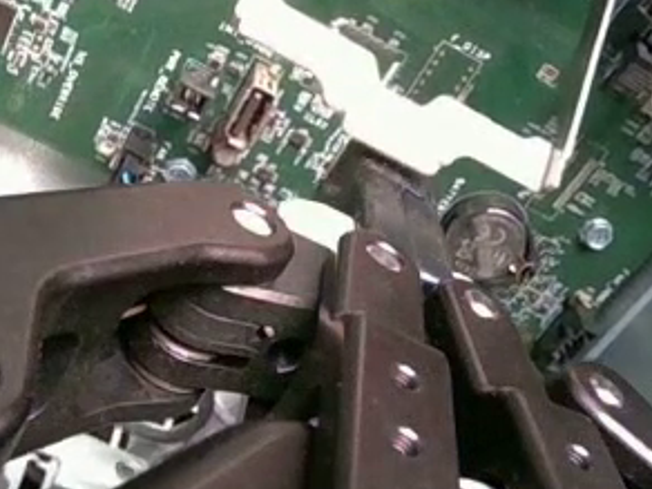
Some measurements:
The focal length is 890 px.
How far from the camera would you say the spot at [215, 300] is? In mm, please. 109 millimeters
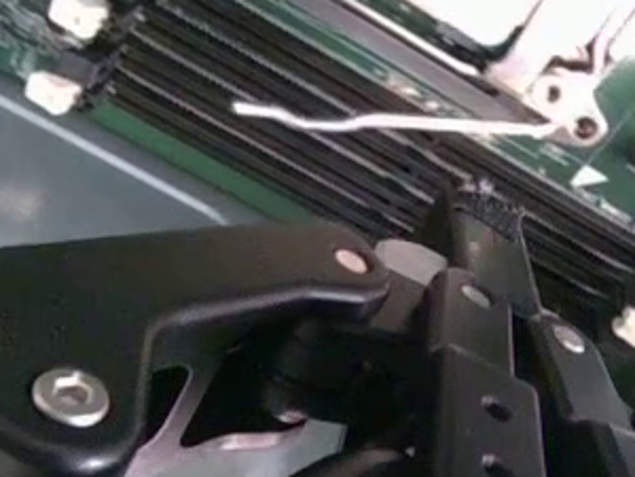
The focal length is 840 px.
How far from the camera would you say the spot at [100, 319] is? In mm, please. 84 millimeters
